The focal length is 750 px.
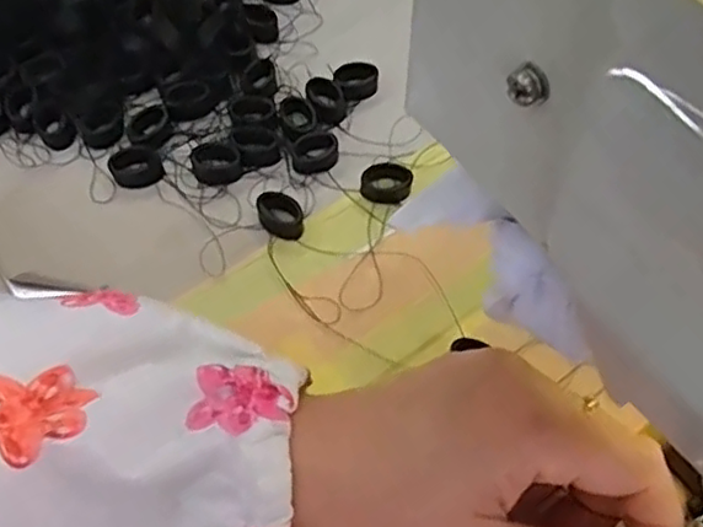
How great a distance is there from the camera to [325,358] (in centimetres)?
27.4

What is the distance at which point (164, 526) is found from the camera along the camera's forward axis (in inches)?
7.71

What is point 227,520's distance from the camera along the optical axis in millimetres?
196

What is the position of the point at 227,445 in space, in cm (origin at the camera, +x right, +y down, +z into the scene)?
(-3.2, 4.7, 19.6)

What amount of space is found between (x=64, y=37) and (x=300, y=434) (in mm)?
236

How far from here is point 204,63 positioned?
0.342 m

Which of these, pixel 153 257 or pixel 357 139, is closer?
pixel 153 257

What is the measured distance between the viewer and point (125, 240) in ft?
0.978

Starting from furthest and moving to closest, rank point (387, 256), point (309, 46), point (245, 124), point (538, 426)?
point (309, 46) > point (245, 124) > point (387, 256) > point (538, 426)

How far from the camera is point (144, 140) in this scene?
1.036 ft

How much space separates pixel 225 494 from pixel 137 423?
0.030 metres

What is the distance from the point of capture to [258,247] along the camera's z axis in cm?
29.7

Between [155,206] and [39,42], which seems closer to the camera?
[155,206]

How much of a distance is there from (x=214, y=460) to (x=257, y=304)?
9.8 cm

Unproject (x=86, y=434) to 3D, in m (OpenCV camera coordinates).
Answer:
(-0.066, 0.042, 0.189)

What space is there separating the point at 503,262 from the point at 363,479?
69 millimetres

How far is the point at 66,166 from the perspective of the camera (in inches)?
12.56

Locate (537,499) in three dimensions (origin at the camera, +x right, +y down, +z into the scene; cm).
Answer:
(5.8, 7.3, 23.0)

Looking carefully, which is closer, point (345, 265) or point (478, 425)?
point (478, 425)

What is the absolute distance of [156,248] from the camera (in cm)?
29.5

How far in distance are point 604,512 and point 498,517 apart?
3.9 cm

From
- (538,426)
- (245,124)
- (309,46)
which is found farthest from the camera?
(309,46)

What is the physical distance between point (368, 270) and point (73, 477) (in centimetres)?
13.7
